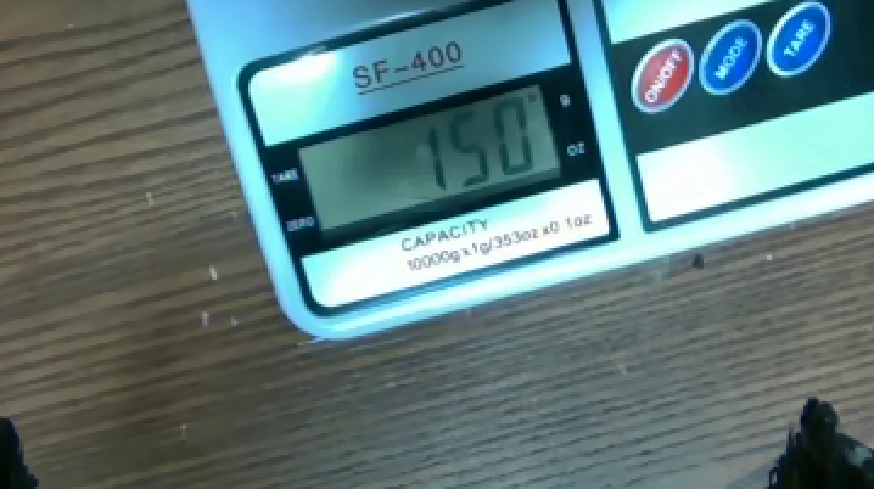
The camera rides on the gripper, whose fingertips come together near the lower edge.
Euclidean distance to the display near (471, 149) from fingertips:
8.2 cm
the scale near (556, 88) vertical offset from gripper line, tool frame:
Up by 1.9 cm
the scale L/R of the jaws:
Right
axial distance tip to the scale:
8.4 cm
